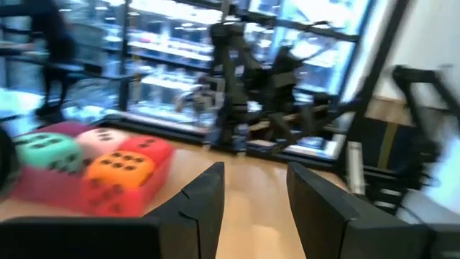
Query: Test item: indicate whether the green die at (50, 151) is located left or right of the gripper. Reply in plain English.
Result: The green die at (50, 151)? left.
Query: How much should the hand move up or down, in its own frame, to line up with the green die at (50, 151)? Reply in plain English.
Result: Go 0.096m down.
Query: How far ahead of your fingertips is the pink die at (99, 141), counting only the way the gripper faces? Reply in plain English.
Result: Approx. 0.296m.
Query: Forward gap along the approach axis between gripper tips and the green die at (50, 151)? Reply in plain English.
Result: Approx. 0.228m.
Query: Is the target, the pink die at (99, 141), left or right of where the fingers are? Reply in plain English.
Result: Left, that's it.
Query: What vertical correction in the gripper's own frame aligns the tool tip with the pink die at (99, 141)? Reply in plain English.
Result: Move 0.106m down.
